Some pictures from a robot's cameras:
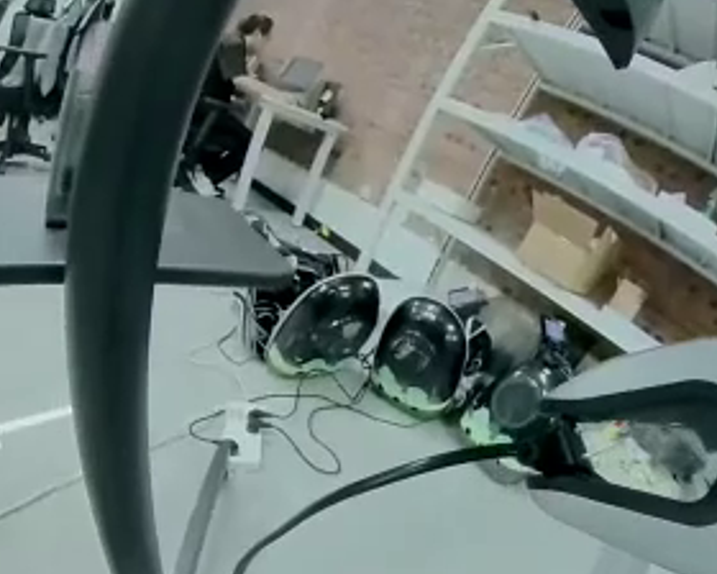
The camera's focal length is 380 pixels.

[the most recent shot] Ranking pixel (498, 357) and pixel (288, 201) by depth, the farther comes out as pixel (288, 201).
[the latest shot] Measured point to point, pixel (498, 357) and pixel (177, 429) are 1.07 meters apart.
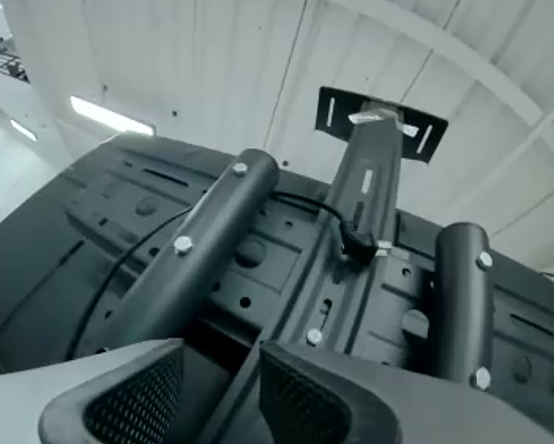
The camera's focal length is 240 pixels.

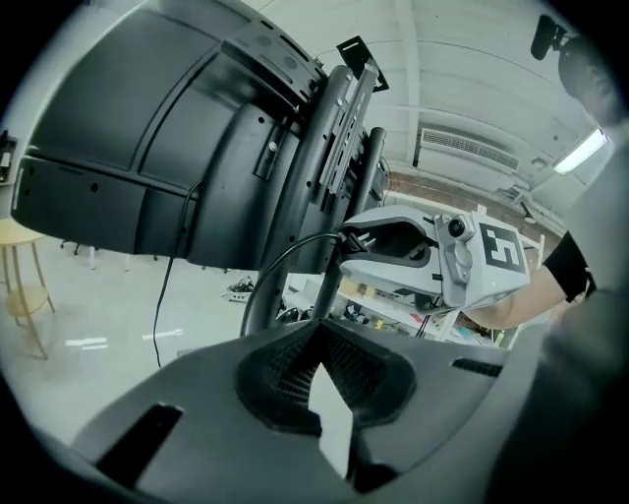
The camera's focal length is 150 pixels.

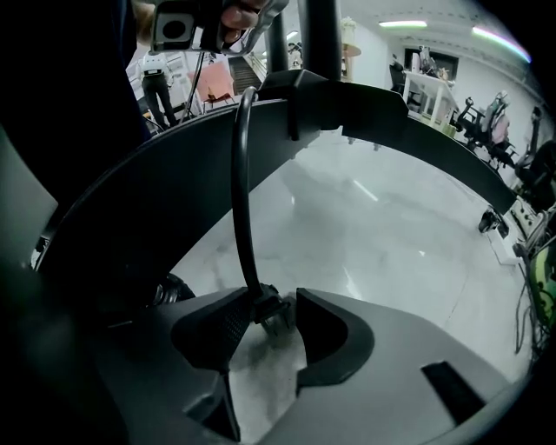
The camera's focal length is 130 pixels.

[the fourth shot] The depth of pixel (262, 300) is 0.09 meters.
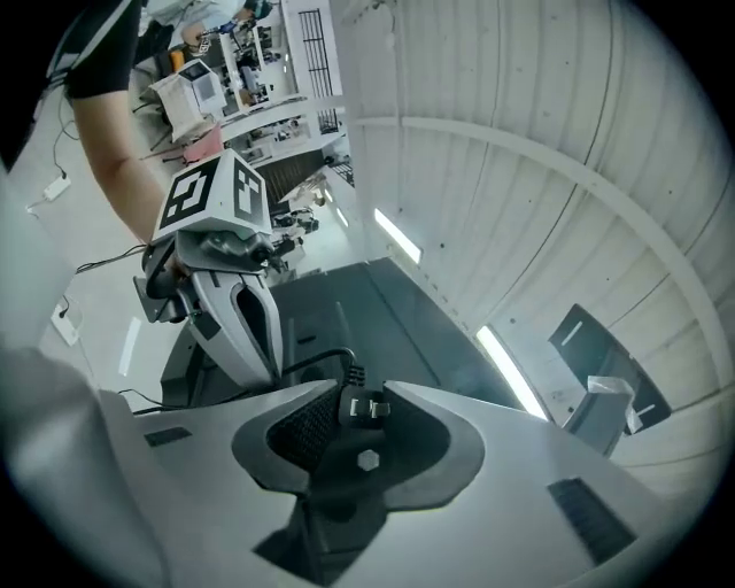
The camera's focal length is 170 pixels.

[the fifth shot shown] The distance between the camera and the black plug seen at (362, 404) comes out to 0.10 meters.
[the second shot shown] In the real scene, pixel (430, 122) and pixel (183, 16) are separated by 1.79 meters, point to point.
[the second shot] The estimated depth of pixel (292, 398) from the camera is 0.07 meters.
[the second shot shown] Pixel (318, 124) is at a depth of 0.53 meters.
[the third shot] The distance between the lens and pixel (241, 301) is 1.77 meters.
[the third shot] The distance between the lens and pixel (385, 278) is 0.11 meters.
